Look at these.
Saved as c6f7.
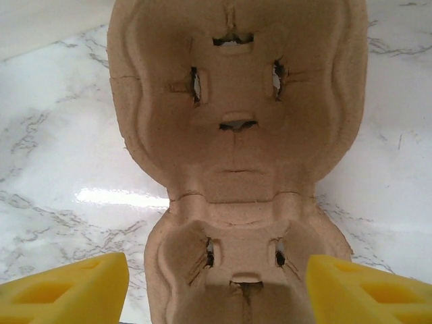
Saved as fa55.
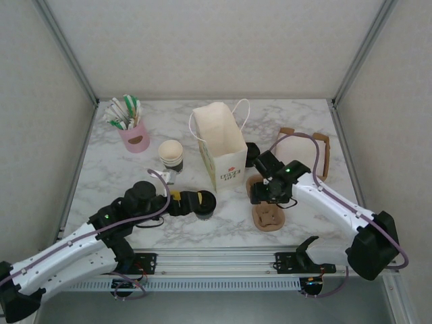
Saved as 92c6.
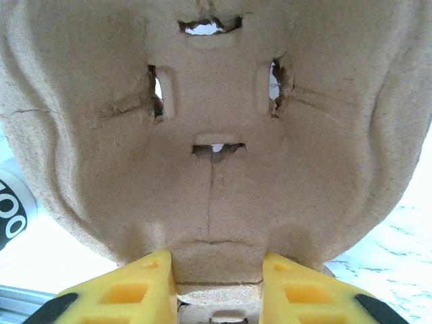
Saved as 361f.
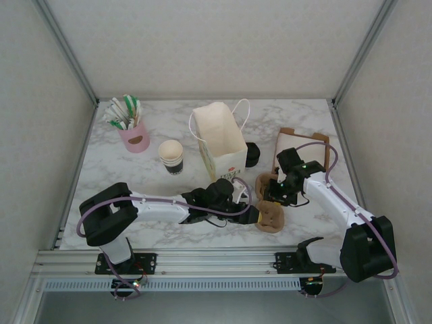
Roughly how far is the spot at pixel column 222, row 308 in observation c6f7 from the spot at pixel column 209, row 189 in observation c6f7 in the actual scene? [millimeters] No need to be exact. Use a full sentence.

As the crow flies, the spot at pixel column 222, row 308 in observation c6f7 to the spot at pixel column 209, row 189 in observation c6f7 is 88 mm.

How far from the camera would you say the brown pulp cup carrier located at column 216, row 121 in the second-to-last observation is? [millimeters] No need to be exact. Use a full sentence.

The brown pulp cup carrier located at column 216, row 121 in the second-to-last observation sits 103 mm from the camera.

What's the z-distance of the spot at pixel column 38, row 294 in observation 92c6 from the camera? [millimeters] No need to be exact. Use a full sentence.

The image puts the spot at pixel column 38, row 294 in observation 92c6 at a depth of 311 mm.

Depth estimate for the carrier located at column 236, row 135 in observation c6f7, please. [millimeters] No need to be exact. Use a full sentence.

Along the camera's viewing axis, the carrier located at column 236, row 135 in observation c6f7 is 144 mm out.

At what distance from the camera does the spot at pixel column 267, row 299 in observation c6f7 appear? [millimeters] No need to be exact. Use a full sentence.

Along the camera's viewing axis, the spot at pixel column 267, row 299 in observation c6f7 is 169 mm out.

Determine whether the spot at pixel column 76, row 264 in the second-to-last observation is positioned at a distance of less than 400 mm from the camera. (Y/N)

Y.

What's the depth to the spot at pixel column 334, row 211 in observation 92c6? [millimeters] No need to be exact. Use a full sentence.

The spot at pixel column 334, row 211 in observation 92c6 is at a depth of 87 mm.

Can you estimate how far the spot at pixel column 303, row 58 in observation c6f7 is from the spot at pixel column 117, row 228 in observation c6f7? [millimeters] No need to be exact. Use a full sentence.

The actual distance between the spot at pixel column 117, row 228 in observation c6f7 and the spot at pixel column 303, row 58 in observation c6f7 is close to 172 mm.

